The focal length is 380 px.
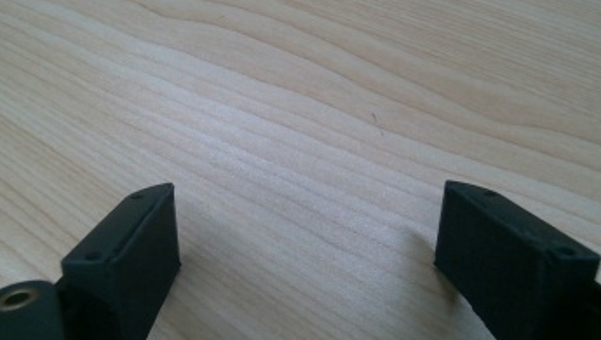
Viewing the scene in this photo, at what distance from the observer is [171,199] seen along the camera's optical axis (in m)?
0.099

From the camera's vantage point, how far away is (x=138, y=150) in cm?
16.1

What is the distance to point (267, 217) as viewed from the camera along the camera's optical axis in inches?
5.86

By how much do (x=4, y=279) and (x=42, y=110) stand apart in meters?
0.079

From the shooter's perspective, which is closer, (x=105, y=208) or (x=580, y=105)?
(x=105, y=208)

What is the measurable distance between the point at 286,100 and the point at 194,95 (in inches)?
1.72

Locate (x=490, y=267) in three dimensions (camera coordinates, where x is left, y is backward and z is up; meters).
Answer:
(-0.042, -0.085, -0.022)

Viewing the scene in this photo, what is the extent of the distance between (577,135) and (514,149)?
0.030 m

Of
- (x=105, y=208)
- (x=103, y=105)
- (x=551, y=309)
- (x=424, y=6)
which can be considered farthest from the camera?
(x=424, y=6)

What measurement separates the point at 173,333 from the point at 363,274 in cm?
7.0

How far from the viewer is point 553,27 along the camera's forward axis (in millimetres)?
207

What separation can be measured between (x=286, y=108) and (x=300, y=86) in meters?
0.015

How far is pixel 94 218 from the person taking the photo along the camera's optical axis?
14.6 cm

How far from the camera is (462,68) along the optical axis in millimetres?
190

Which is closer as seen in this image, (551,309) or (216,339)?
(551,309)

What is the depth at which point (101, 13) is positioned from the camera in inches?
7.99

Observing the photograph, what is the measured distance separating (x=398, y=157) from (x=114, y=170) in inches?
4.76

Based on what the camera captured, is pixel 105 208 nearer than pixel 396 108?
Yes

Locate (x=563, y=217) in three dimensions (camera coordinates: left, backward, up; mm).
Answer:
(-102, -153, -18)

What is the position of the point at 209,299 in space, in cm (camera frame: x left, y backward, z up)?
(3.3, -13.3, -4.6)

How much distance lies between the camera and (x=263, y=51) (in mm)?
192

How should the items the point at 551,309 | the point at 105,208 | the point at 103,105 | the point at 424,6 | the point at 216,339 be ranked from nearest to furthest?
the point at 551,309, the point at 216,339, the point at 105,208, the point at 103,105, the point at 424,6

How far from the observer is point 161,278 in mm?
89
